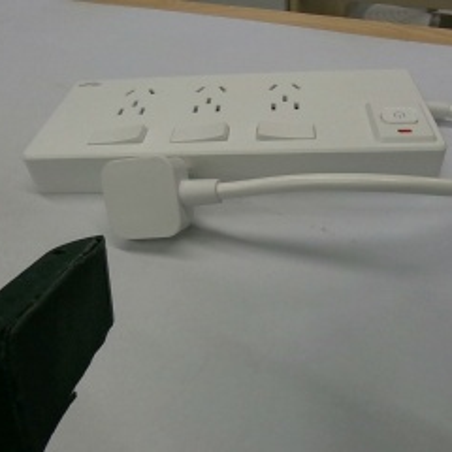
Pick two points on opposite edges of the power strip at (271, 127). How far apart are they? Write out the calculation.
Physical size ~ 21.0 cm
Opposite edges: (35, 138), (434, 120)
Apparent size = sqrt((434 - 35)**2 + (138 - 120)**2) = 399 px
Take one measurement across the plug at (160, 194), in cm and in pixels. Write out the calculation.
Physical size ~ 3.5 cm
Opposite edges: (158, 156), (164, 237)
Apparent size = sqrt((164 - 158)**2 + (237 - 156)**2) = 81 px
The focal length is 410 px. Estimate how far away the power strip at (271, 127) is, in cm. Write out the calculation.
Depth = focal length * physical size / apparent size = 410 * 21.0 / 399 = 21.6 cm
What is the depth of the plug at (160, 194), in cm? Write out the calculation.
Depth = focal length * physical size / apparent size = 410 * 3.5 / 81 = 17.7 cm
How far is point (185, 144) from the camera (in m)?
0.207
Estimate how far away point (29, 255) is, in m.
0.191
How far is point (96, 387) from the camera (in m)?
0.143
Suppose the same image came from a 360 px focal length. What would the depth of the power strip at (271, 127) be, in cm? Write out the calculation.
Depth = focal length * physical size / apparent size = 360 * 21.0 / 399 = 18.9 cm
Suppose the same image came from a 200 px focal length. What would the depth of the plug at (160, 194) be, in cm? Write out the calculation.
Depth = focal length * physical size / apparent size = 200 * 3.5 / 81 = 8.6 cm
